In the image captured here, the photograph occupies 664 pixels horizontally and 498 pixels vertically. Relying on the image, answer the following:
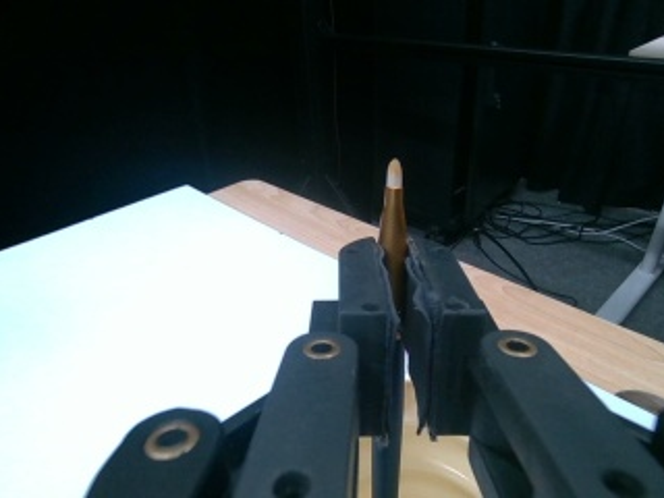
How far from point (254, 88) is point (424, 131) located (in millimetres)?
538

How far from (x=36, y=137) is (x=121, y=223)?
583 millimetres

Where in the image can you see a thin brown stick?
[393,223]

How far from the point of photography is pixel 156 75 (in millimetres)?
1078

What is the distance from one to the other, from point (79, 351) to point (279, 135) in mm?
1179

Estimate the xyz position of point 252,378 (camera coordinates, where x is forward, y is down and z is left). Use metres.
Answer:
(0.313, 0.089, 0.054)

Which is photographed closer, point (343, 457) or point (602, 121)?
point (343, 457)

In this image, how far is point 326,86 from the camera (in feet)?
4.563

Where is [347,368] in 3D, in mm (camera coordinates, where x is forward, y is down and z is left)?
(64, 17, -2)

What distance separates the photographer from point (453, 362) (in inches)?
2.95

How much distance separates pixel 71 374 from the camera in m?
0.325

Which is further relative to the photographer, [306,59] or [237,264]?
[306,59]

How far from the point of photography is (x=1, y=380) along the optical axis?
0.324 metres

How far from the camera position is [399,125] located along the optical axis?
1453mm

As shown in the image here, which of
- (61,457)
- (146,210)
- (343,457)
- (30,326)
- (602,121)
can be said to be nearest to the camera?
(343,457)

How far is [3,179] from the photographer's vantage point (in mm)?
913

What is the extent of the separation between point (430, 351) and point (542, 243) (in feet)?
5.925

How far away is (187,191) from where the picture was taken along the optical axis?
0.580 meters
